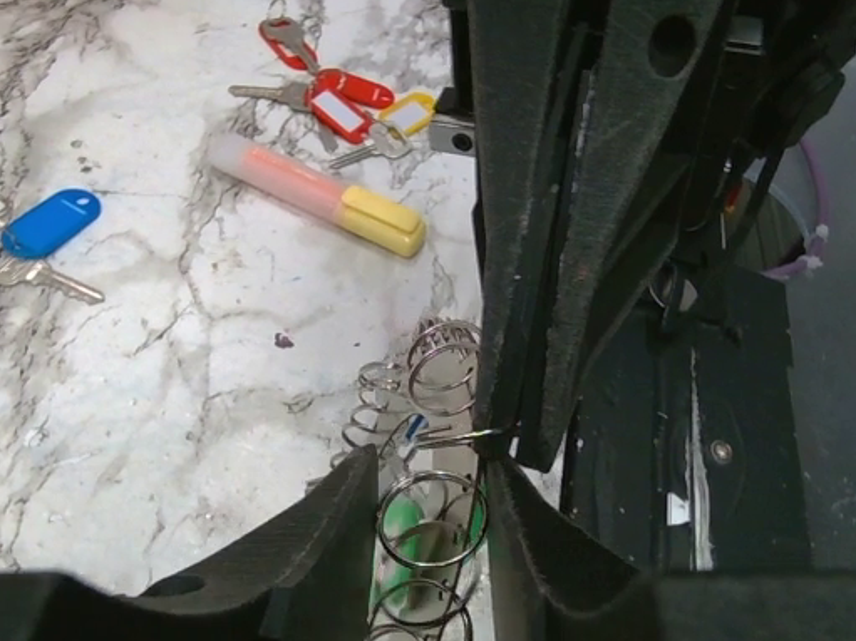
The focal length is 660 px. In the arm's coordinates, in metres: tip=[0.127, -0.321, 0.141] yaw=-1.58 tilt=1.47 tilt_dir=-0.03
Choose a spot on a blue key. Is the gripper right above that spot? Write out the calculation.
Blue key: pixel (44, 230)
Going straight down, the gripper lands at: (431, 464)
Gap right in the picture ≈ -0.161 m
Gap up in the picture ≈ 0.154 m
Picture right, in the arm's axes = (cos(yaw), sin(yaw)) = (cos(-1.58), sin(-1.58)) = (-0.009, -1.000)
Picture up, in the arm's axes = (-sin(yaw), cos(yaw)) = (1.000, -0.009)
Move = gap right · picture right + gap up · picture up = -0.161 · (-0.009, -1.000) + 0.154 · (1.000, -0.009) = (0.155, 0.160) m
New position = tip + move = (0.127, -0.321) + (0.155, 0.160) = (0.282, -0.161) m
Distance to move = √(0.155² + 0.160²) = 0.223 m
Lined up (within 0.02 m)? 0.223 ≥ 0.02, so no
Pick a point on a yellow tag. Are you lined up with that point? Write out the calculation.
Yellow tag: pixel (409, 114)
Going straight down, the gripper lands at: (431, 464)
Gap right in the picture ≈ -0.001 m
Gap up in the picture ≈ 0.293 m
Picture right, in the arm's axes = (cos(yaw), sin(yaw)) = (cos(-1.58), sin(-1.58)) = (-0.009, -1.000)
Picture up, in the arm's axes = (-sin(yaw), cos(yaw)) = (1.000, -0.009)
Move = gap right · picture right + gap up · picture up = -0.001 · (-0.009, -1.000) + 0.293 · (1.000, -0.009) = (0.293, -0.002) m
New position = tip + move = (0.127, -0.321) + (0.293, -0.002) = (0.420, -0.323) m
Distance to move = √(0.293² + (-0.002)²) = 0.293 m
Lined up (within 0.02 m)? 0.293 ≥ 0.02, so no
